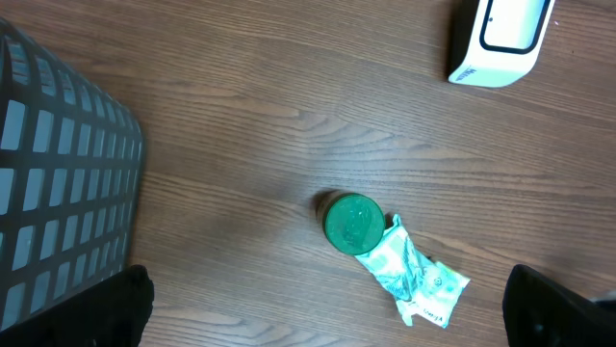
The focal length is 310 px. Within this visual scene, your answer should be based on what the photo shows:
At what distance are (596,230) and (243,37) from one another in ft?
1.857

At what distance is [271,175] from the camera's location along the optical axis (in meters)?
0.412

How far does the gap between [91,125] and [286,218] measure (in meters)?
0.239

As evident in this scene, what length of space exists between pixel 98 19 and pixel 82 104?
24.1 cm

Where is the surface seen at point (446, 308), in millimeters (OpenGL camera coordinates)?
(174, -171, -396)

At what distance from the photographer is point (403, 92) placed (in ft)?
1.399

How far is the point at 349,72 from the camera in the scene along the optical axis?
421mm

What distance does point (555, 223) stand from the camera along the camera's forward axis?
0.442 m

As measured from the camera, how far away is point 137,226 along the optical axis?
0.399m

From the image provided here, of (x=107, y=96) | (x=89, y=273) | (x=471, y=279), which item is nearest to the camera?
(x=89, y=273)

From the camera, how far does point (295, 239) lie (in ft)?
1.357

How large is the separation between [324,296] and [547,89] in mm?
429

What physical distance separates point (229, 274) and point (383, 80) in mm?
330

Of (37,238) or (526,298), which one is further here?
(37,238)

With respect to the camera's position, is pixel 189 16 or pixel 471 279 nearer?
pixel 189 16

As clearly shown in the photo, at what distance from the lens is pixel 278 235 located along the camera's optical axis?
0.412m

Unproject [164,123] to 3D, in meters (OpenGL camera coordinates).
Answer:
(-0.187, 0.065, -0.402)

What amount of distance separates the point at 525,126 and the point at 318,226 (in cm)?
32.5

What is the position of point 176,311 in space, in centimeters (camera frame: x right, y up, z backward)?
(-17.2, -17.8, -40.2)

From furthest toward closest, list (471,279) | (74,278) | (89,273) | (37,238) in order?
1. (471,279)
2. (89,273)
3. (74,278)
4. (37,238)

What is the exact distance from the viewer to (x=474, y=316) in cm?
43.2

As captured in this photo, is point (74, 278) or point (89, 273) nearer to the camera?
point (74, 278)

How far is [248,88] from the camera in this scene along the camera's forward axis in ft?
1.347
